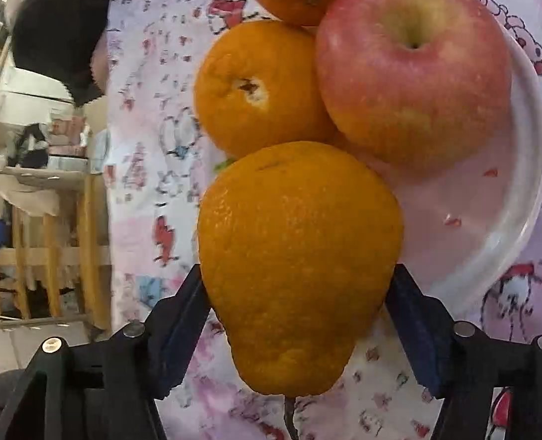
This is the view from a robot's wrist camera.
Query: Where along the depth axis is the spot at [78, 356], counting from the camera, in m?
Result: 0.071 m
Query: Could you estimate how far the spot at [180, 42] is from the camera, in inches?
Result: 10.3 in
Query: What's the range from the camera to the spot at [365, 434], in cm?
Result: 15.2 cm
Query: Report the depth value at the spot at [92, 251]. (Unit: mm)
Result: 1318 mm
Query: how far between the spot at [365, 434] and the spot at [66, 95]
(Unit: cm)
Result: 273.6 cm
